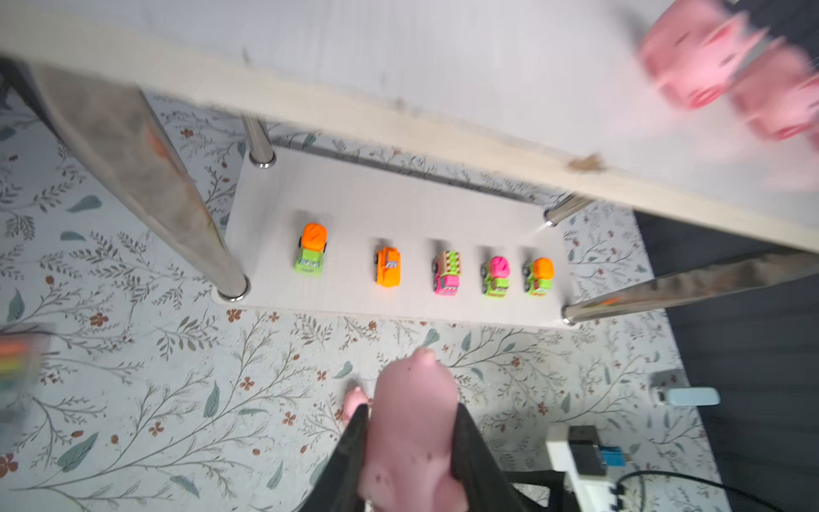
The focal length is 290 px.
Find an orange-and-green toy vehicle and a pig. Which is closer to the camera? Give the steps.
Orange-and-green toy vehicle: at (314, 237), depth ~ 31.5 cm
Pig: at (695, 47), depth ~ 12.9 cm
Comparison: 12.9 < 31.5
Closer: pig
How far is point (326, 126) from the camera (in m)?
0.08
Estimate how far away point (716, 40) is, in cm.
12.5
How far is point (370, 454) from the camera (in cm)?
7.9
